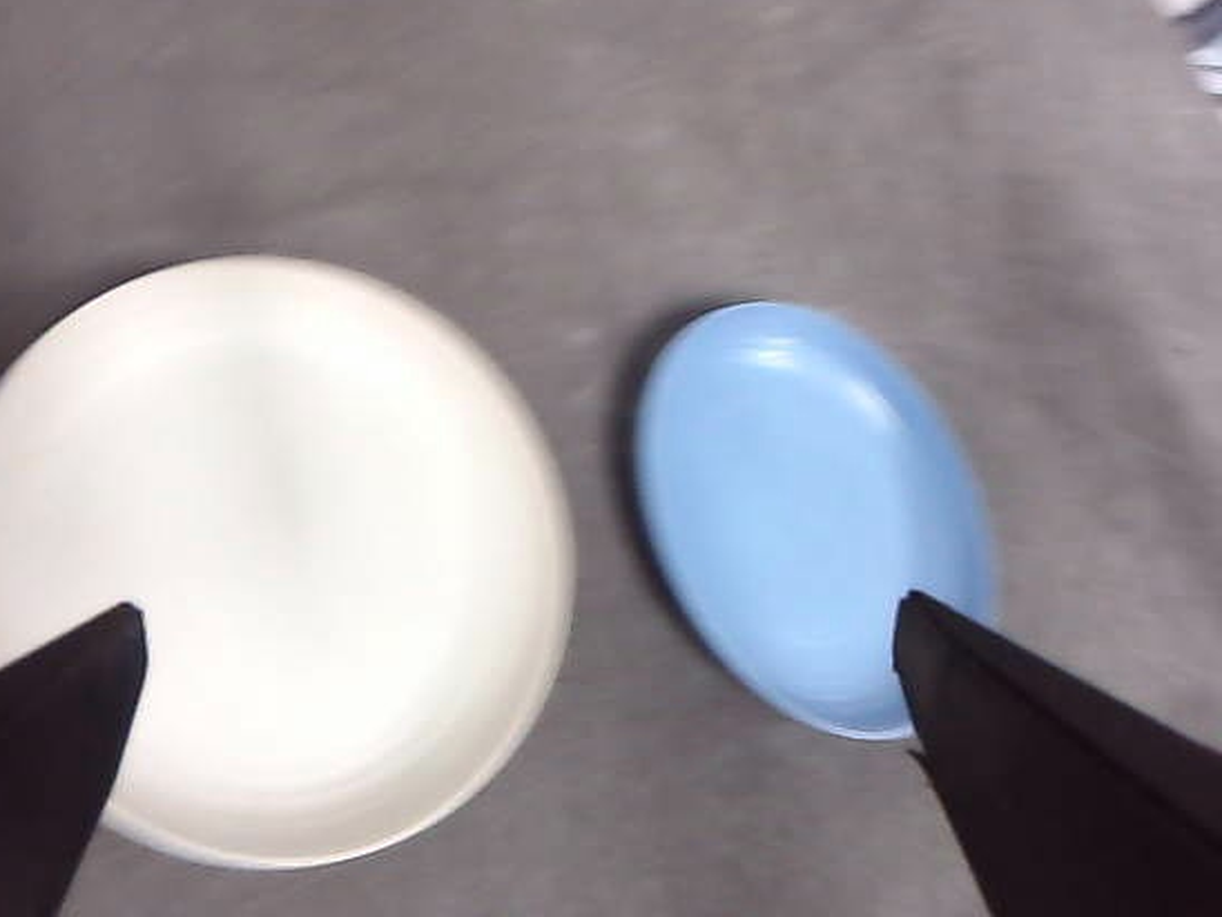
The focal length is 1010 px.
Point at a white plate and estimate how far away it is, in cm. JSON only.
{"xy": [275, 549], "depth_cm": 35.8}
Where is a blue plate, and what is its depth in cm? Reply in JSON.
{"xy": [810, 518], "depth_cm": 47.5}
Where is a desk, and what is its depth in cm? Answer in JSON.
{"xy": [467, 70], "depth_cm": 49.4}
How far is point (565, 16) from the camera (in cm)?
54.5
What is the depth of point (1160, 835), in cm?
7.7
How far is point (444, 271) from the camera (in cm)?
44.1
